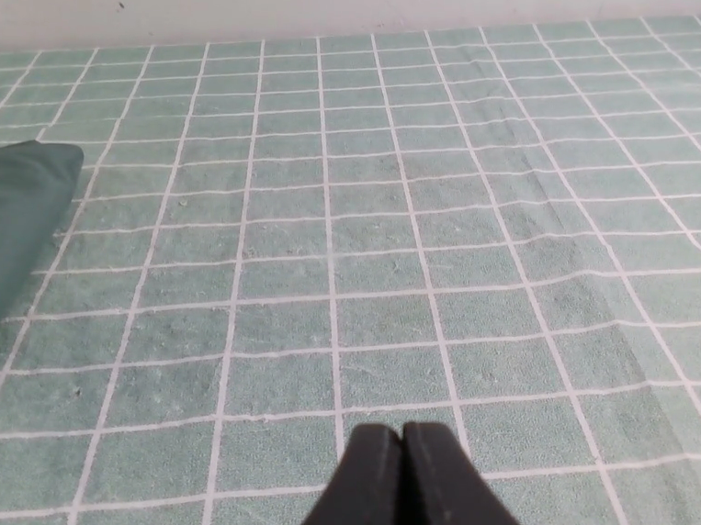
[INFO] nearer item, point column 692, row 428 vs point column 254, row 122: point column 692, row 428
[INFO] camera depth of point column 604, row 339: 373 mm
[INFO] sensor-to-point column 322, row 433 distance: 330 mm
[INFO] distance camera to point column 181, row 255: 446 mm
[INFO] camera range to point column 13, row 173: 445 mm
